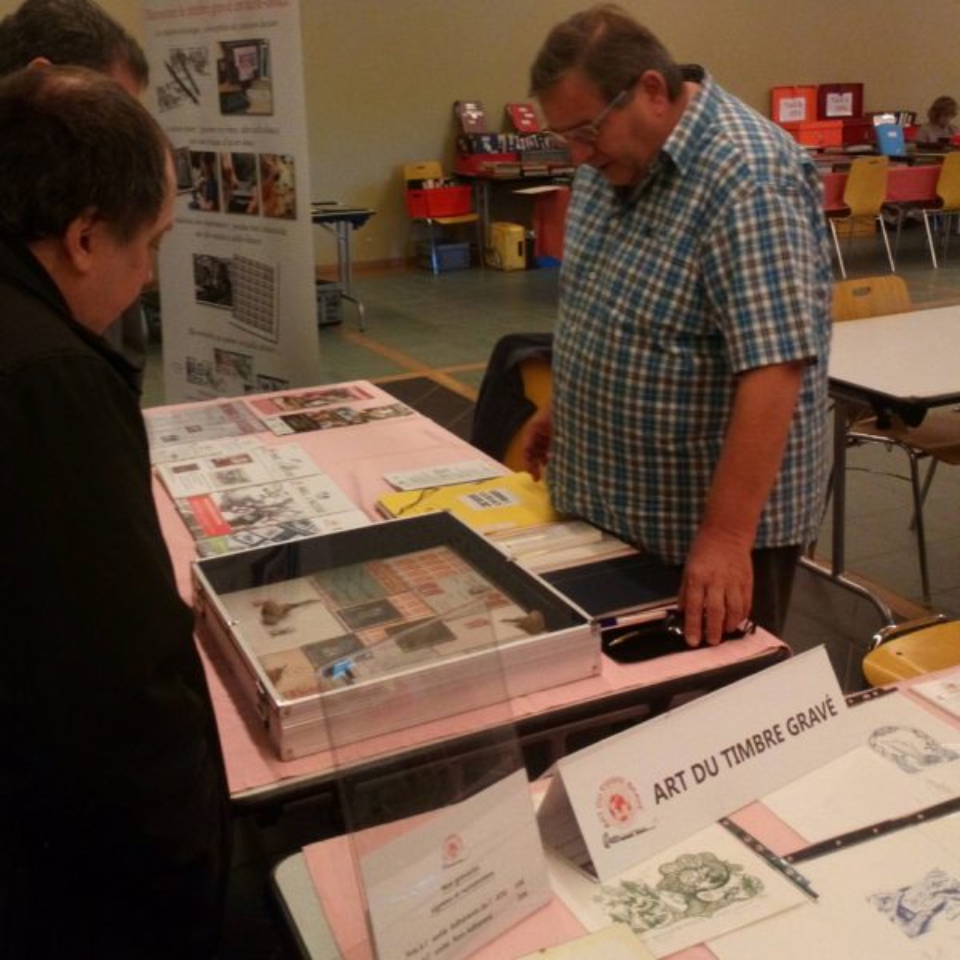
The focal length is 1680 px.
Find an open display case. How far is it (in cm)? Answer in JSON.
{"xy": [386, 629], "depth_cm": 201.1}
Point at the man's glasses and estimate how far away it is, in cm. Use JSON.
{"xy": [591, 127], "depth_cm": 229.0}
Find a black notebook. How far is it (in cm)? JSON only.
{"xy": [618, 584], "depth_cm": 228.3}
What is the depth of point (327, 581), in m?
2.178
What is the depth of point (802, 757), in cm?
190.2
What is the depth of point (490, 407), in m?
3.289
